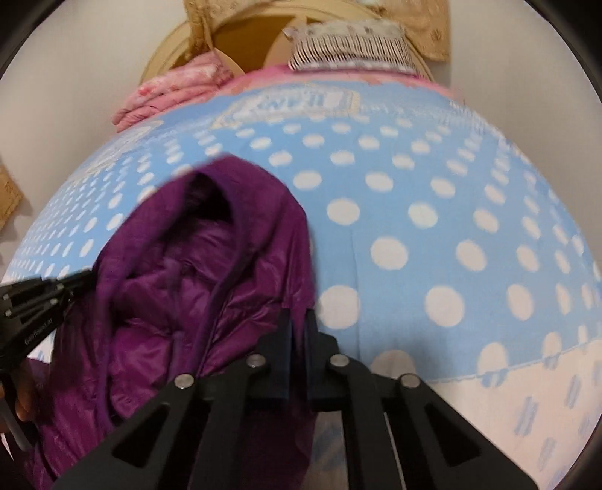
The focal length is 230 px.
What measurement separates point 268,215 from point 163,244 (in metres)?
0.075

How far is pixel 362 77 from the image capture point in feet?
1.846

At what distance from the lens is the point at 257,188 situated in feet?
0.503

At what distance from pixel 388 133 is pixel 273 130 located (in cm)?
16.2

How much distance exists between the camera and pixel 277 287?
13.1cm

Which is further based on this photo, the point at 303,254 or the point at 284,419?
the point at 303,254

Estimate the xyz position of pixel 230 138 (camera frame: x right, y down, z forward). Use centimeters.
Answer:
(-9.7, -17.9, 30.5)

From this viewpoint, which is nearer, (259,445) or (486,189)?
(259,445)

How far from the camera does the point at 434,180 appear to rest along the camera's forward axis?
0.615 ft

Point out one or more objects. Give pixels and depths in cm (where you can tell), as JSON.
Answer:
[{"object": "folded pink blanket", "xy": [173, 91], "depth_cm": 69.5}, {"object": "jacket", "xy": [181, 302], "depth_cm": 12.7}, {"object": "striped pillow", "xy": [350, 45]}, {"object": "round wooden headboard", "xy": [245, 38]}]

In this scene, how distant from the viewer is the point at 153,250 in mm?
135

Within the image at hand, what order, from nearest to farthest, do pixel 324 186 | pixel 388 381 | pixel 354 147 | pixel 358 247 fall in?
pixel 388 381, pixel 358 247, pixel 324 186, pixel 354 147

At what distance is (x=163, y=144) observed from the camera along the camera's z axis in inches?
14.34

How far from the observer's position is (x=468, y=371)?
0.089 meters

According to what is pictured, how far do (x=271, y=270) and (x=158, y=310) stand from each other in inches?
3.01

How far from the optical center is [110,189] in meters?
0.298

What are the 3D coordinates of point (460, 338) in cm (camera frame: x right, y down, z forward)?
(9.7, 4.7, 10.2)

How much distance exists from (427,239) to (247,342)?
14.0 centimetres
